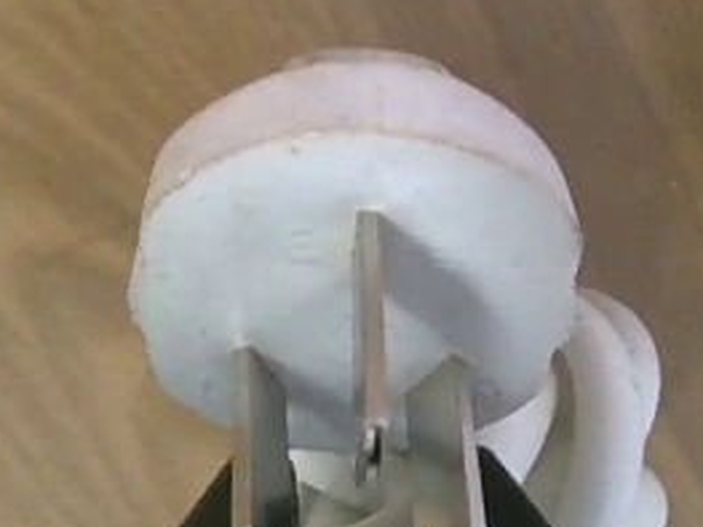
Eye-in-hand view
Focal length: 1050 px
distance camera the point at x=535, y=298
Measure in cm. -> 9.2cm from the camera.
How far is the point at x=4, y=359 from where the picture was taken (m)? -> Maybe 0.121m.
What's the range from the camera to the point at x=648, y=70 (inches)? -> About 5.6in.
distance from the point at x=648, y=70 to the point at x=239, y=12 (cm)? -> It's about 6.0cm.
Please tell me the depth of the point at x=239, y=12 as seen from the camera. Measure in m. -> The camera is 0.115m from the point at x=239, y=12.
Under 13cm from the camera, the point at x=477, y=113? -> Yes
